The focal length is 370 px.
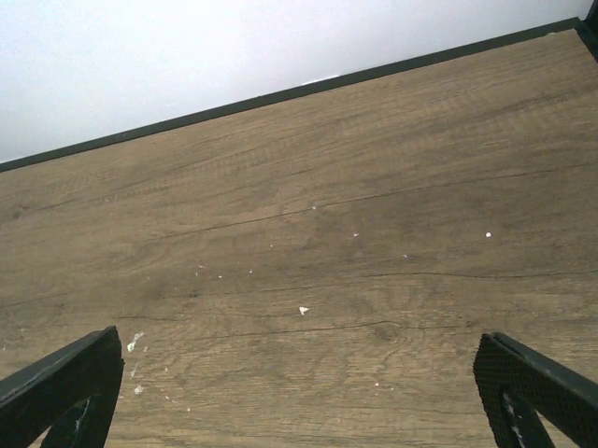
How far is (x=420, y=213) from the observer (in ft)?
1.120

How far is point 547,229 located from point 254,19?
36.7 cm

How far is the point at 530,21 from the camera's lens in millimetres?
425

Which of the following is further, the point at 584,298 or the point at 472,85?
the point at 472,85

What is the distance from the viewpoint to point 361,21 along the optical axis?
1.376ft

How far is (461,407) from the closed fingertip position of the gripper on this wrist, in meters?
0.226

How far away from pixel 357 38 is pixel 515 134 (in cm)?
21.3

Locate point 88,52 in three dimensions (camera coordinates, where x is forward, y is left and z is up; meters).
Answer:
(0.437, 0.253, 0.208)

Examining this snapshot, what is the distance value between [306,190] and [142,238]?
200mm

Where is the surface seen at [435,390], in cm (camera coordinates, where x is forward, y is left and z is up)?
(27.0, -10.4, -12.5)

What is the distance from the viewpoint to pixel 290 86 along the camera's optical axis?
19.47 inches

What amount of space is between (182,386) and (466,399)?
9.27 inches

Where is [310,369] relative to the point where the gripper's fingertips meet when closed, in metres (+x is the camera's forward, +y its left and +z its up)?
(0.207, -0.010, -0.087)

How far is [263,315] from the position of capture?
337 millimetres

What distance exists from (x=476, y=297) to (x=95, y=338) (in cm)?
28.6

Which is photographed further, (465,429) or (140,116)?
(140,116)

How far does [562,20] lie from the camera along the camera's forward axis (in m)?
0.421

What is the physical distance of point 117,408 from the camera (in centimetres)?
32.9

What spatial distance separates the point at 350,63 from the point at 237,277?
12.13 inches

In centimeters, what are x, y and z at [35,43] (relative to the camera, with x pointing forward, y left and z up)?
(42.3, 30.6, 21.2)

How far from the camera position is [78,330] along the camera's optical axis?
15.17 inches

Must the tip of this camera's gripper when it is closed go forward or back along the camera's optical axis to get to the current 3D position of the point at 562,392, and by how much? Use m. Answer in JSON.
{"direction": "back", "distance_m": 0.031}

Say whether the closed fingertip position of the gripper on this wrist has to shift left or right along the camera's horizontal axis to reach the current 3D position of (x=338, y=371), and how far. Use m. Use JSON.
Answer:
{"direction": "right", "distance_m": 0.032}

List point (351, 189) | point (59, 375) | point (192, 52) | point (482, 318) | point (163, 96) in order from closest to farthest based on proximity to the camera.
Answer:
point (59, 375) → point (482, 318) → point (351, 189) → point (192, 52) → point (163, 96)

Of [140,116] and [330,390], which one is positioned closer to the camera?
[330,390]

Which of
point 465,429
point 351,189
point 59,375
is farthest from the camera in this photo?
point 351,189

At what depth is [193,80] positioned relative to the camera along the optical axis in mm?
480
